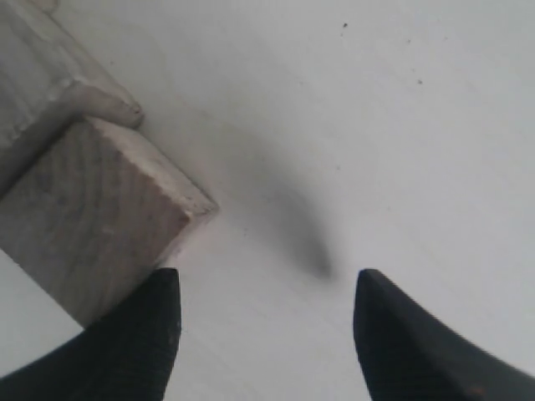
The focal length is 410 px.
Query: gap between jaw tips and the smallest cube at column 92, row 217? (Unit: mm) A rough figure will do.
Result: 54
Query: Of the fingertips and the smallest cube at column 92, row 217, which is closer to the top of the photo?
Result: the smallest cube at column 92, row 217
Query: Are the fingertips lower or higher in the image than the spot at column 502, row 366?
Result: higher
